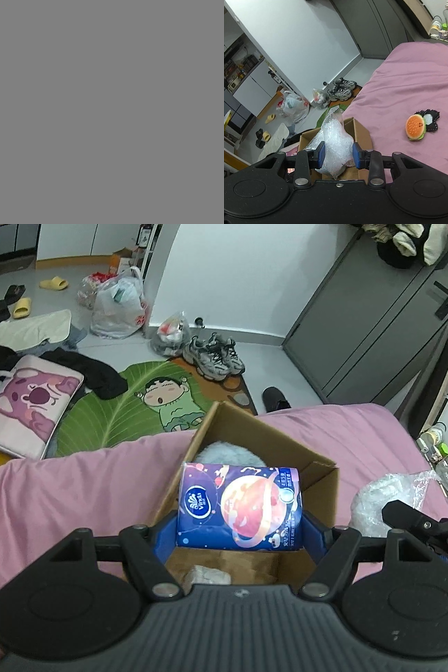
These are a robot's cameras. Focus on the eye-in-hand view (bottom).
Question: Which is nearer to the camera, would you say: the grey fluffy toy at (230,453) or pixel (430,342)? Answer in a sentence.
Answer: It's the grey fluffy toy at (230,453).

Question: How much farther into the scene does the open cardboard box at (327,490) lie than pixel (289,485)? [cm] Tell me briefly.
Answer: Approximately 12.1 centimetres.

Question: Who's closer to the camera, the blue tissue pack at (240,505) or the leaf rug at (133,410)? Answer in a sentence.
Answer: It's the blue tissue pack.

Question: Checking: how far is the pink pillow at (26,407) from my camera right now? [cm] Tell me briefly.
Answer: 59.0 centimetres, roughly.

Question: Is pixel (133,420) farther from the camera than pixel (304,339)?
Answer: no

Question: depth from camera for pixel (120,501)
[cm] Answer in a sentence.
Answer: I'd estimate 24.2 centimetres.

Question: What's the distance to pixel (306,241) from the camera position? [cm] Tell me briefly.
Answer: 90.3 centimetres, roughly.

